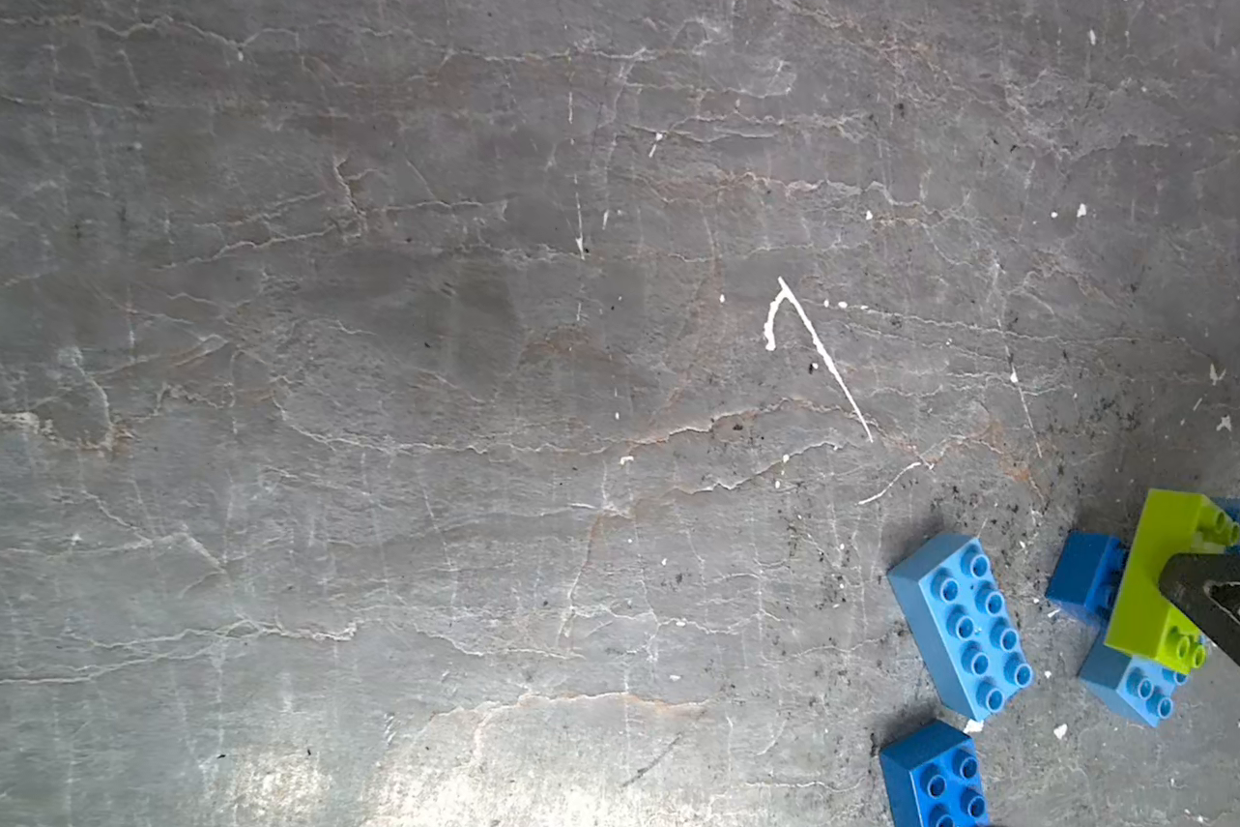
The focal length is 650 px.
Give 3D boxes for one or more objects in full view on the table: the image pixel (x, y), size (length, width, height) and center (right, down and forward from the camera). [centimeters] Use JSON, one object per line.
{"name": "light blue toy brick", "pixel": [966, 635], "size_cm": [6.8, 3.7, 2.5], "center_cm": [13.2, 8.0, 24.4]}

